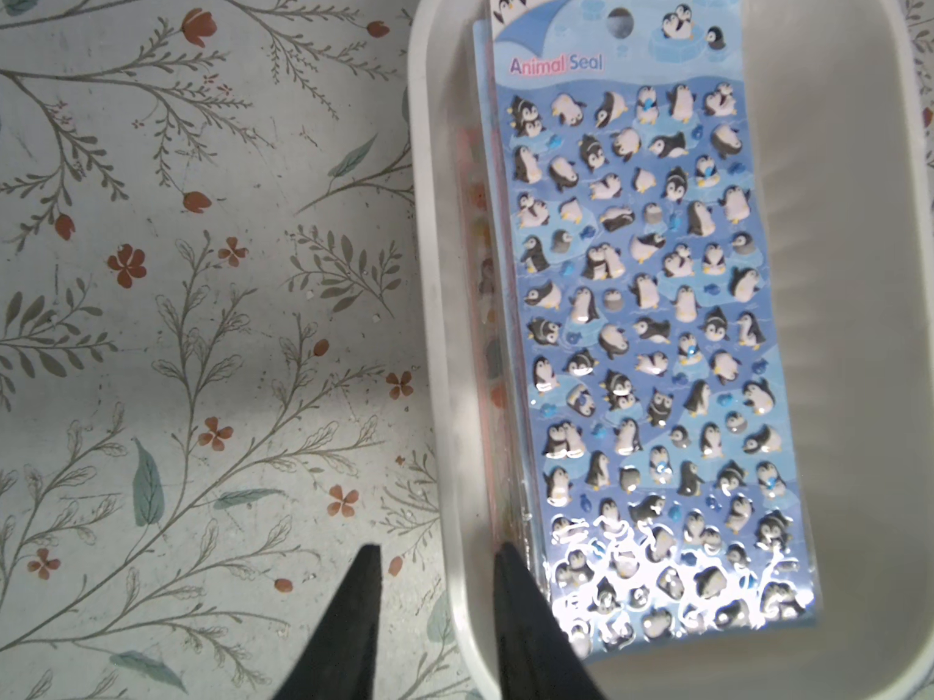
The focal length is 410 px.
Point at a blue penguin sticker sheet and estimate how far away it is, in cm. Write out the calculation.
Position in the image: (644, 355)
Edges: (517, 327), (769, 295)
Size in the image = √((769 - 517)² + (327 - 295)²) = 254 px
Actual size ≈ 9.2 cm
Distance = focal length × actual size / size in the image = 410 × 9.2 / 254 = 14.9 cm
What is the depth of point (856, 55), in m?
0.139
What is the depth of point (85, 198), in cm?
17.9
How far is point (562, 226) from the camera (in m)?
0.143
